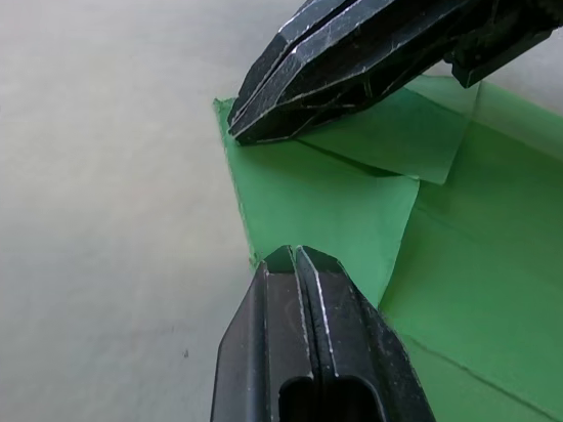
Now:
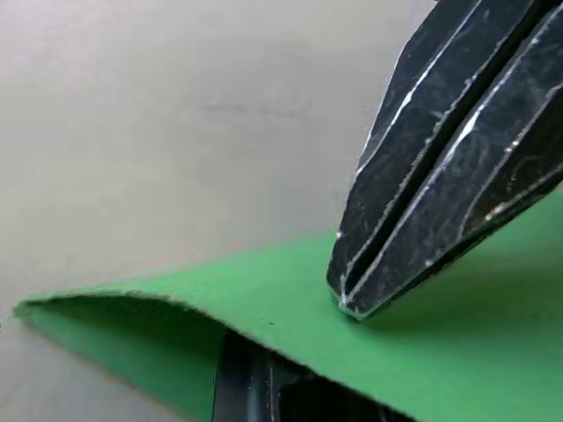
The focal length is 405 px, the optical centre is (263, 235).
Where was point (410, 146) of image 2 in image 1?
moved
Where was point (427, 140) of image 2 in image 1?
moved
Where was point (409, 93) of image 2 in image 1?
moved
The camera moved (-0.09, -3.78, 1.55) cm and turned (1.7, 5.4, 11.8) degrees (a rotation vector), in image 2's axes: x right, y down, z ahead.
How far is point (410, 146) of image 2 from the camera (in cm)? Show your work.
Match in image 1: it moved, so can't triangulate
Depth by eye: about 6.6 cm
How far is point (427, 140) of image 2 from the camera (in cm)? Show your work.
Match in image 1: it moved, so can't triangulate
Depth by eye: about 6.4 cm
